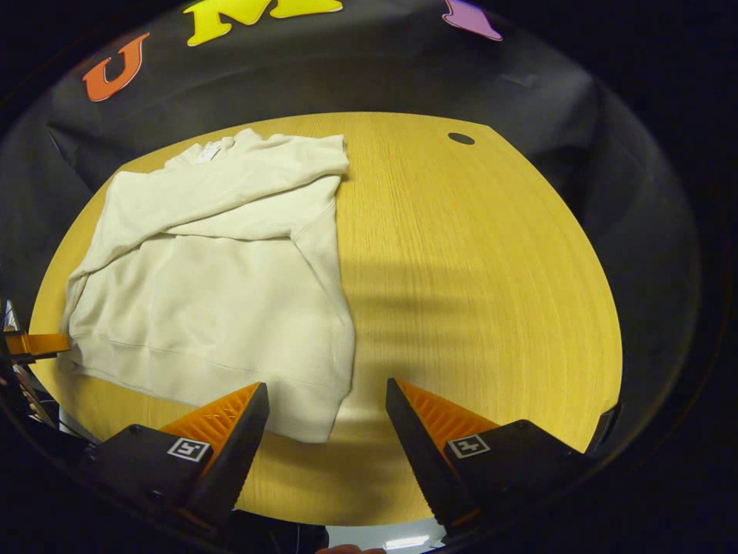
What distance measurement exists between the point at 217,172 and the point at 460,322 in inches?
15.80

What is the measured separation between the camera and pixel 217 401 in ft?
0.34

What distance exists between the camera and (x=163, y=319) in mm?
172

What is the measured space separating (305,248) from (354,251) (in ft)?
0.16

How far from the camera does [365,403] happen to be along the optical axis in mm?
164

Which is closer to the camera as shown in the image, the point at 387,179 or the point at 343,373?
the point at 343,373

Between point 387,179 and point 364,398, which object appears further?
point 387,179

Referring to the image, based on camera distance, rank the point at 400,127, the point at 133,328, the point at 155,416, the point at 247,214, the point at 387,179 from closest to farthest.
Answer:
the point at 155,416 < the point at 133,328 < the point at 247,214 < the point at 387,179 < the point at 400,127

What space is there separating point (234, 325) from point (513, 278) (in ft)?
0.91

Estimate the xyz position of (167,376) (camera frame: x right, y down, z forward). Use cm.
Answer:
(-17.4, 10.2, 14.8)

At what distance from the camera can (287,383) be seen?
163 millimetres

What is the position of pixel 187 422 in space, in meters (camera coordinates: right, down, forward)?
(-0.082, 0.080, 0.073)

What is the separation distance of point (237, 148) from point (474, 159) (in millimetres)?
425

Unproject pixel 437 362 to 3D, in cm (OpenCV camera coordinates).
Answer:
(5.8, 7.7, 18.5)

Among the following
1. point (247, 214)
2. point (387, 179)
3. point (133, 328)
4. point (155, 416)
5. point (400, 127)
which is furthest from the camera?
point (400, 127)

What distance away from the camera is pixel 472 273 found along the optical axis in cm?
23.3

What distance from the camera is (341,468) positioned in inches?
5.18

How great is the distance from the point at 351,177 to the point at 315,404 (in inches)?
11.78

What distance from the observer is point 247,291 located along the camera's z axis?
7.87 inches

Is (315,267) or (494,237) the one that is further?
(494,237)

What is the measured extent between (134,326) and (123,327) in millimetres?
18

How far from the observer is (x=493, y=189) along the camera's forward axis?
31.5 cm

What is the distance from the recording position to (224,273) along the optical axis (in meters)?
0.21
